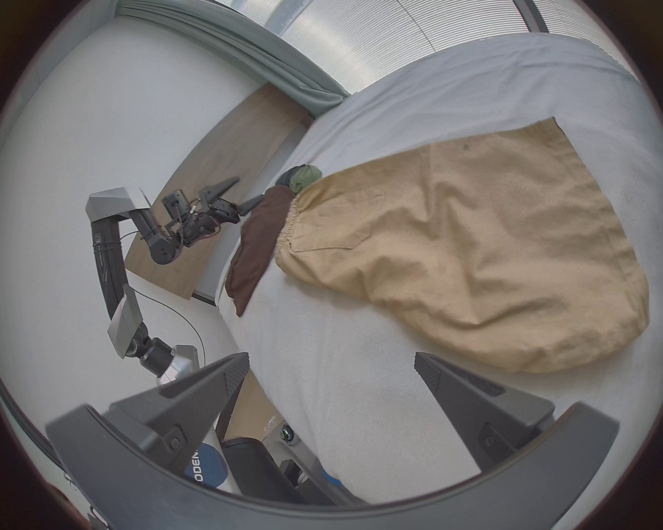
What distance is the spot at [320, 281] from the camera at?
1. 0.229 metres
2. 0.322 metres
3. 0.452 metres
1. 0.229 metres

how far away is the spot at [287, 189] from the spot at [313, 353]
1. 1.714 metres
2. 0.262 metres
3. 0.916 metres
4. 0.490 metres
4. 0.490 metres

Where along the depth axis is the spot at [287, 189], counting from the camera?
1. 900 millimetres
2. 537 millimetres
2. 537 millimetres

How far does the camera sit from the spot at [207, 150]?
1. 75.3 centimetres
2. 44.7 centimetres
1. 75.3 centimetres

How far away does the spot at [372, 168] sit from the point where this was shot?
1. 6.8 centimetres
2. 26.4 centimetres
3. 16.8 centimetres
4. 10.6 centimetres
2. 26.4 centimetres

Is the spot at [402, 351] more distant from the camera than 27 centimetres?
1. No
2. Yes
1. No

